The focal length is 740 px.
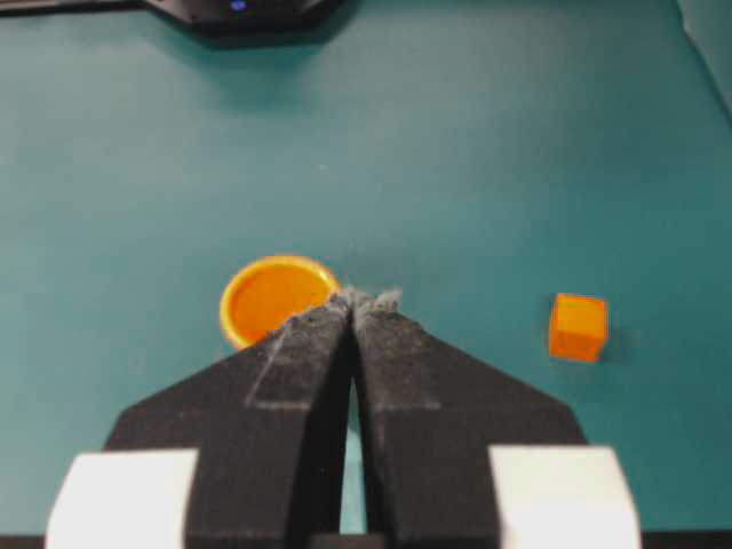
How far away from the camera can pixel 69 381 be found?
40.4 cm

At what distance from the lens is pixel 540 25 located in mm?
603

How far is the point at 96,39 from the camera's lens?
0.579 meters

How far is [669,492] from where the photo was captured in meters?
0.377

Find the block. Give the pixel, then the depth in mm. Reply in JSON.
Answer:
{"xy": [578, 327], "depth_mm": 405}

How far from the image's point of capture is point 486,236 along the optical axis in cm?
47.4

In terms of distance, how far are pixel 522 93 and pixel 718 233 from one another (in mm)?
173

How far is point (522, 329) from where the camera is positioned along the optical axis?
432mm

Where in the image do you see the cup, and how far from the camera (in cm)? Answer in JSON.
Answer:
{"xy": [273, 299], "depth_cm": 38.6}

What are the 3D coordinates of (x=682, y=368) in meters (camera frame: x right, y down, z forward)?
(0.181, 0.047, 0.420)

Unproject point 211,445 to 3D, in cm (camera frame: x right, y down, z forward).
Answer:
(-1.6, 1.7, 8.1)

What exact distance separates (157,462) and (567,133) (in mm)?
499

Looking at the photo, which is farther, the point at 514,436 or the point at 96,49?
the point at 96,49

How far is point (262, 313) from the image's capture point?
1.268ft

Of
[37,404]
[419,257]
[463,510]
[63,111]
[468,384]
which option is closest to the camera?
[463,510]

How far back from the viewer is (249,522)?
0.253 feet

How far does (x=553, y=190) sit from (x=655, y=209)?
68 millimetres

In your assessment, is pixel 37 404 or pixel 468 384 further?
pixel 37 404

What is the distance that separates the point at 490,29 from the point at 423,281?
0.854 feet
